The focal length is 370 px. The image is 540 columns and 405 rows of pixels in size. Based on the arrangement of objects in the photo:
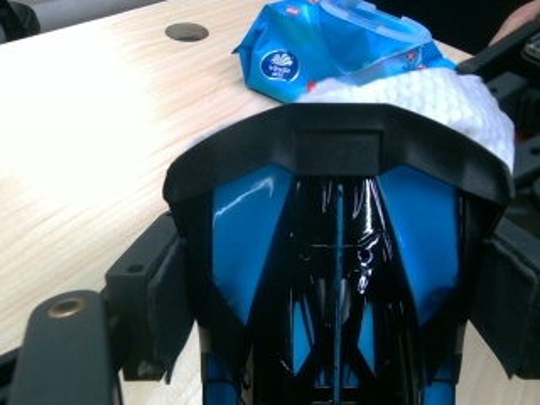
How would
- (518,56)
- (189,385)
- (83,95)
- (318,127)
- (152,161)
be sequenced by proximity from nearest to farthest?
(318,127)
(518,56)
(189,385)
(152,161)
(83,95)

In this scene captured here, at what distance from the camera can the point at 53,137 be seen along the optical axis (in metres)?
0.292

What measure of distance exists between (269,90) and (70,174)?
0.184 meters

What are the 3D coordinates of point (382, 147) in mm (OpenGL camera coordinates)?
(20, 10, -65)

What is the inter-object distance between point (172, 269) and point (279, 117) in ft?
0.124

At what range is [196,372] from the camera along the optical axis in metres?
0.188

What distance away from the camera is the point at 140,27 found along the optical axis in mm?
424

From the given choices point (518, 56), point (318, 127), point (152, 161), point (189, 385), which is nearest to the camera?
point (318, 127)

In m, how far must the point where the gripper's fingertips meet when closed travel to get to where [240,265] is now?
0.043

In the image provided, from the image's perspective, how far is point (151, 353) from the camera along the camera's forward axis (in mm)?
70

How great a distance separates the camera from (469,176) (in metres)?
0.066

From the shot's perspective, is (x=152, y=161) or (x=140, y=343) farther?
(x=152, y=161)

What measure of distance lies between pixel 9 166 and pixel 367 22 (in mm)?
292

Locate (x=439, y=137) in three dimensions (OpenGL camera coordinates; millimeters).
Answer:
(30, 12, -64)

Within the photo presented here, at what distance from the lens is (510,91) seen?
0.396 feet

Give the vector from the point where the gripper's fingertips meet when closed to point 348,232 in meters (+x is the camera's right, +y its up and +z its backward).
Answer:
(-0.001, 0.002, 0.044)

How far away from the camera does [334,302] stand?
7.2cm

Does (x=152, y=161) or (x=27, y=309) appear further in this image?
(x=152, y=161)

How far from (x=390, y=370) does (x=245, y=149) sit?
0.175 ft

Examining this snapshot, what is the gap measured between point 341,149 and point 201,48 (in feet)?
1.271

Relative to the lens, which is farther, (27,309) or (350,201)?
(27,309)

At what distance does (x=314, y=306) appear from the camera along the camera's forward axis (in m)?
0.073

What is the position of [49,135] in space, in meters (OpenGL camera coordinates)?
(-0.170, 0.052, -0.293)

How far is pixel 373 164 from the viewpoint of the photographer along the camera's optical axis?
0.216 ft

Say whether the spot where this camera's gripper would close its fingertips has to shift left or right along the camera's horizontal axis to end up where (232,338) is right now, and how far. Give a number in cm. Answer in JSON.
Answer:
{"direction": "left", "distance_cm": 2.4}

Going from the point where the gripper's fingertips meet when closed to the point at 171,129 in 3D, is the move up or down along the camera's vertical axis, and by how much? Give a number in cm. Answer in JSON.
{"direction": "up", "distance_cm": 6.9}
